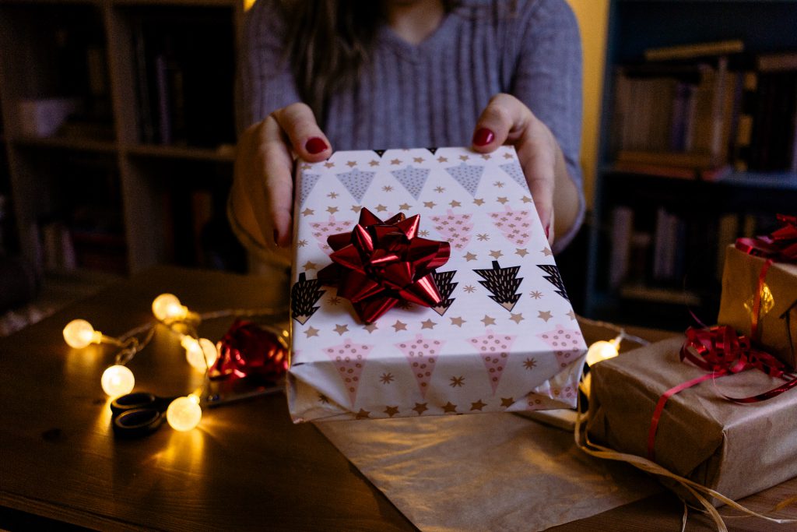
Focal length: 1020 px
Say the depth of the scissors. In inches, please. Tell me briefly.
About 36.6in from the camera.
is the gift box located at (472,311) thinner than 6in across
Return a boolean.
false
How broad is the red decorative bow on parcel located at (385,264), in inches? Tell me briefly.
4.0in
